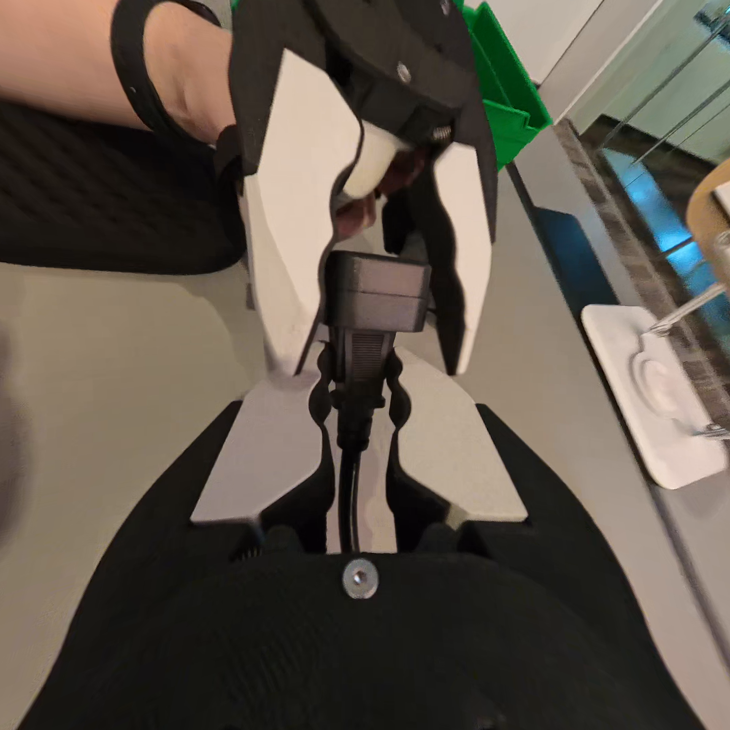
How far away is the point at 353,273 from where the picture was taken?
0.098m

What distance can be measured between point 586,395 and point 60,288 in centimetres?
47.1

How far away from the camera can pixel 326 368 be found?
0.117m

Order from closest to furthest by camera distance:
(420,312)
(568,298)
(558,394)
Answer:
(420,312) → (558,394) → (568,298)

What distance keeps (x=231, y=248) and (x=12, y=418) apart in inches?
6.43

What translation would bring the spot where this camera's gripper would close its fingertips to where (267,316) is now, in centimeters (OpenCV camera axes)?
(-2.7, -0.7, -5.8)

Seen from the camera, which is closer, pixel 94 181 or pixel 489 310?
pixel 94 181

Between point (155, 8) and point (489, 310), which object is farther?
point (489, 310)

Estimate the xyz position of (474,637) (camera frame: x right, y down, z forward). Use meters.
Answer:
(0.016, 0.039, 0.044)

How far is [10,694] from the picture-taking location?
5.24 inches

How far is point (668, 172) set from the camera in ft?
10.476

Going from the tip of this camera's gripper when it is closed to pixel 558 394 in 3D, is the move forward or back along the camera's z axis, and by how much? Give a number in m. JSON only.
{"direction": "forward", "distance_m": 0.180}

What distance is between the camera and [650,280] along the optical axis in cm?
215.2

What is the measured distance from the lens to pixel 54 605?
147mm

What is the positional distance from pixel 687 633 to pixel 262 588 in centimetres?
43.0

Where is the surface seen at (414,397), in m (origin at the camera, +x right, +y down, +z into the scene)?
(0.016, 0.010, 0.097)

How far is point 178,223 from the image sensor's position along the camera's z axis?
220mm

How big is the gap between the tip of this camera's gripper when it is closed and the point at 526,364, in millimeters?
249

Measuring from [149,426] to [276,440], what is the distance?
0.497ft

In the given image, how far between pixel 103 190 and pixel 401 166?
0.681ft

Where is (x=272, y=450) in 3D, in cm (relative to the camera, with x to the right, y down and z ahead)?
(-2.4, 2.2, 7.9)

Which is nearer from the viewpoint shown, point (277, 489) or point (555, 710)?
point (555, 710)

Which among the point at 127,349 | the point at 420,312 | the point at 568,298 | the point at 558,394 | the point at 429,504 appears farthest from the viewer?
the point at 568,298

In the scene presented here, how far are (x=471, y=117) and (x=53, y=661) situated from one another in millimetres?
303

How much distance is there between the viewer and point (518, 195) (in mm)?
445

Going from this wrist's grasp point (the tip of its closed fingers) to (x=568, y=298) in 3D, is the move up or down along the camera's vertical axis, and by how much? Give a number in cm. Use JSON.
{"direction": "up", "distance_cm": 7.9}

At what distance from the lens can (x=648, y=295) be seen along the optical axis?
2058mm
